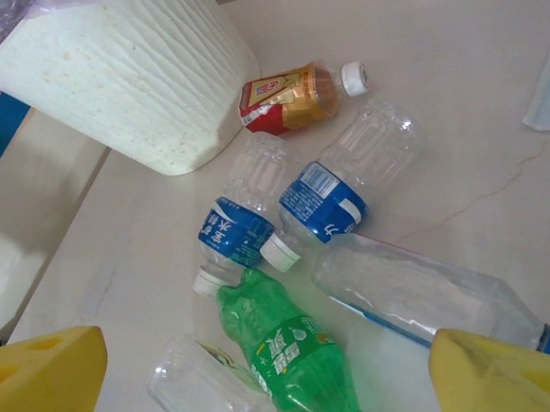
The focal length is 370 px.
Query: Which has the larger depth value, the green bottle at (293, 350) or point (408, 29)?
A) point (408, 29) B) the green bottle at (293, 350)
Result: A
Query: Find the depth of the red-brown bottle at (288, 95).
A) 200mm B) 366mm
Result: B
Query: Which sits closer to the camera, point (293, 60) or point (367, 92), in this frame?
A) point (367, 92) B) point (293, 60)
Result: A
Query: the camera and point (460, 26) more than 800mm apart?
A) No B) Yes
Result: A
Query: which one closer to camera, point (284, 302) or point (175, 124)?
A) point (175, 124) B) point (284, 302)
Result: B
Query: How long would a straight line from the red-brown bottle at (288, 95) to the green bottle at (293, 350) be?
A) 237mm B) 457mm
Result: A
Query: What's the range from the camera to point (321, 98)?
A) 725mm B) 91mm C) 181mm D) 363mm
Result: D
